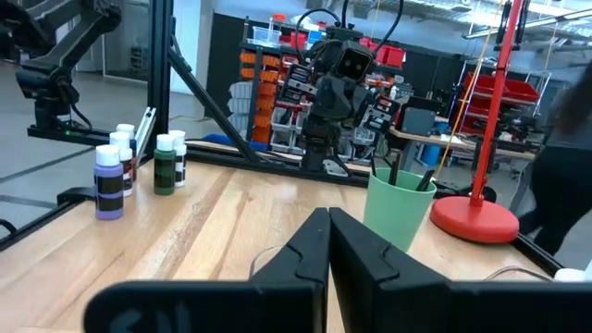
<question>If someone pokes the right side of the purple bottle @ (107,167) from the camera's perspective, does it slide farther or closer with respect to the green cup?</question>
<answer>farther</answer>
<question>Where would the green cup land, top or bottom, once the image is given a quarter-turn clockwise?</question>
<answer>bottom</answer>
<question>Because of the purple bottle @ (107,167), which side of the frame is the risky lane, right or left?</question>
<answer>left</answer>
